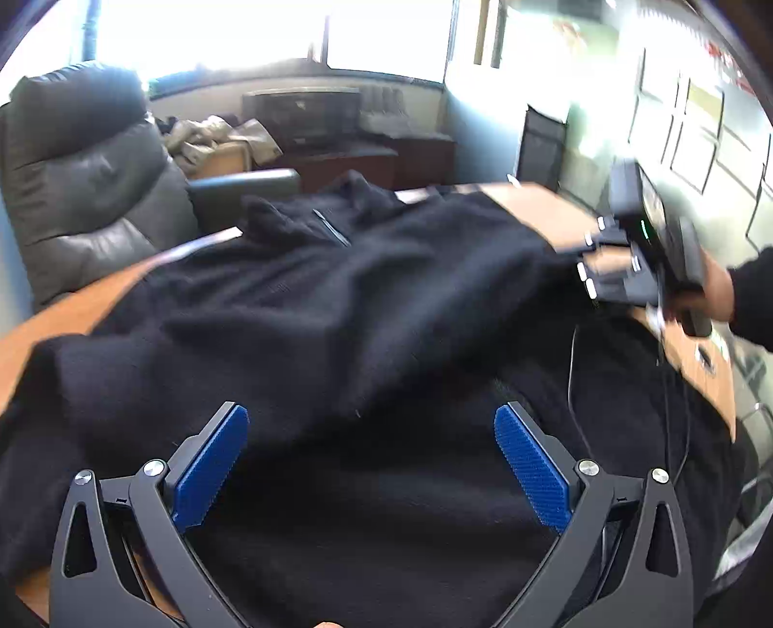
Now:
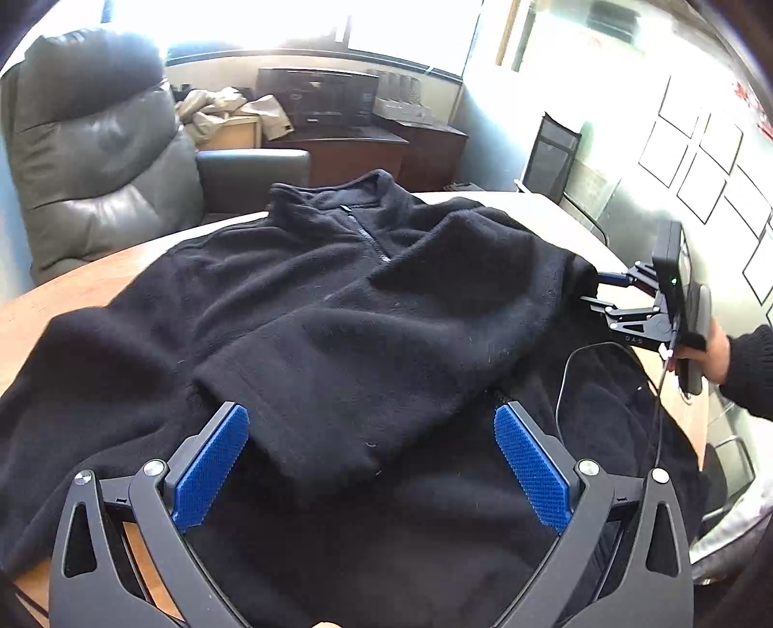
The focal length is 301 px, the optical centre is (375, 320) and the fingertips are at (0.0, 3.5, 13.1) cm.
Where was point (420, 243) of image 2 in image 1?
[391, 238]
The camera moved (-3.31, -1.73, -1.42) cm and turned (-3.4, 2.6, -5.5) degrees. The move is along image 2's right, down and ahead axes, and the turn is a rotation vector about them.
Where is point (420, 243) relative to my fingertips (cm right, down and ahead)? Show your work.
In image 1: (391, 238)
Lens distortion: small
Corrected for the turn = (391, 238) rotated by (3.4, -2.6, 5.5) degrees = (386, 220)
Shift in x = 386 - 420 = -34 px
Pixels from centre = 386 - 375 = 11 px
Depth = (focal length × move right - pixels from centre × move ahead) / shift = (301 × (-3.31) - 11 × (-1.42)) / (-34) = (-996.31 - (-15.62)) / (-34) = -980.69 / (-34) = 28.8 cm
Right of the camera ≈ 4.4 cm
Down from the camera ≈ -7.6 cm
From the fingertips = (right, down, depth) - fingertips = (4.4, -7.6, 28.8) - (0.0, 3.5, 13.1) = (4.4, -11.1, 15.7) cm
Between the fingers? no
